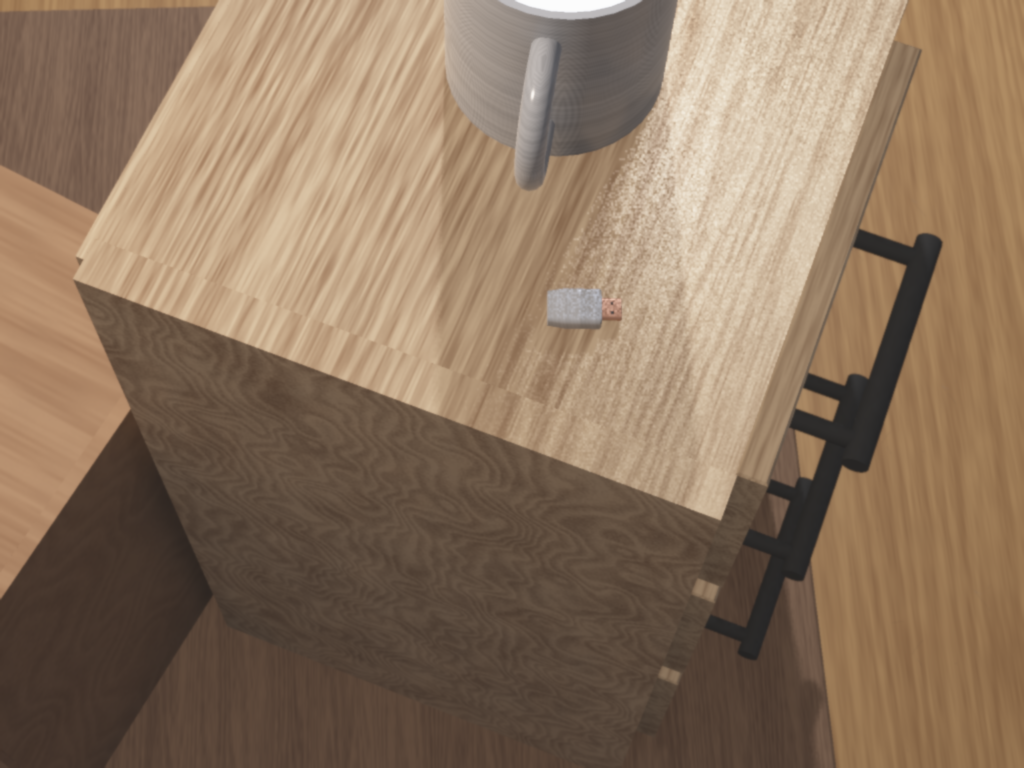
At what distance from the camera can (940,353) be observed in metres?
1.789

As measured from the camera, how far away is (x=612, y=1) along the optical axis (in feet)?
2.134

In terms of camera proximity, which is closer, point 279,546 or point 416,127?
point 416,127

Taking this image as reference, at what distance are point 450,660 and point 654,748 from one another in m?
0.164

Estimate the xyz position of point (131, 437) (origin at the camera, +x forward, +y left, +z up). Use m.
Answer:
(0.770, 0.168, -0.024)

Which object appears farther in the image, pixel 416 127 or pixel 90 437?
pixel 90 437

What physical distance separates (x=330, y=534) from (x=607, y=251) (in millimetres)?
214

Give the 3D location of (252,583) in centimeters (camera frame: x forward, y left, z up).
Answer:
(88.5, 13.2, -10.1)

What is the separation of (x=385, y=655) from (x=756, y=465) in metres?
0.365

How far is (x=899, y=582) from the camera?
5.538 ft

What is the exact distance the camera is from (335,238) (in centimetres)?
61.2

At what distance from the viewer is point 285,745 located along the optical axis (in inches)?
38.14

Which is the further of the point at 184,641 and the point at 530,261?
the point at 184,641

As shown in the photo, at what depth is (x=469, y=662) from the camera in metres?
0.860

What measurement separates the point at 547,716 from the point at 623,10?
0.449 metres

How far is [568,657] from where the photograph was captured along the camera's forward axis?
2.575 feet

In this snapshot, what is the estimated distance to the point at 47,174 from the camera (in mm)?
1112

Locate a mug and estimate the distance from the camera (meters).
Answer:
[565,53], 0.569 meters
